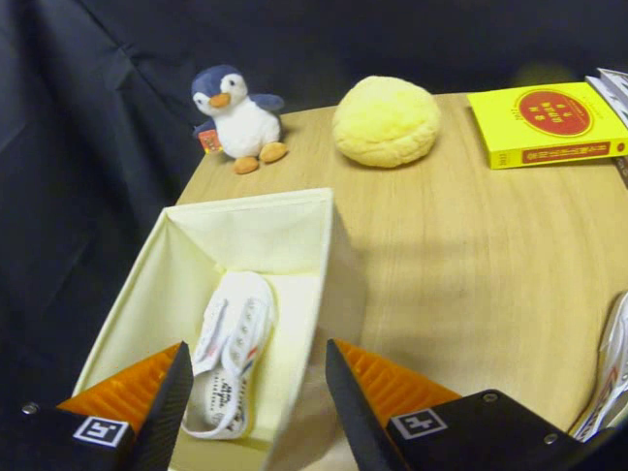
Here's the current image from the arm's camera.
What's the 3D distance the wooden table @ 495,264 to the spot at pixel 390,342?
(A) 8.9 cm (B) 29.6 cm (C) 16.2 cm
C

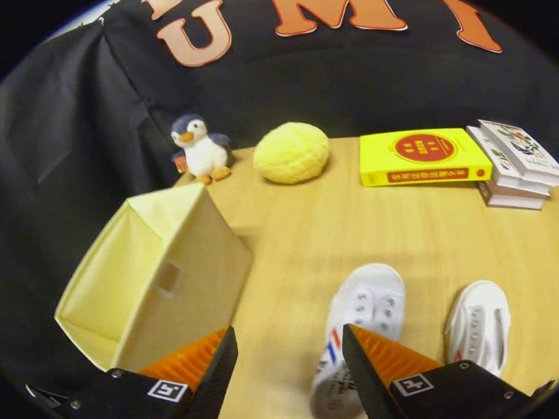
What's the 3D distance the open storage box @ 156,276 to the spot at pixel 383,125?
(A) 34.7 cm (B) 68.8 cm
B

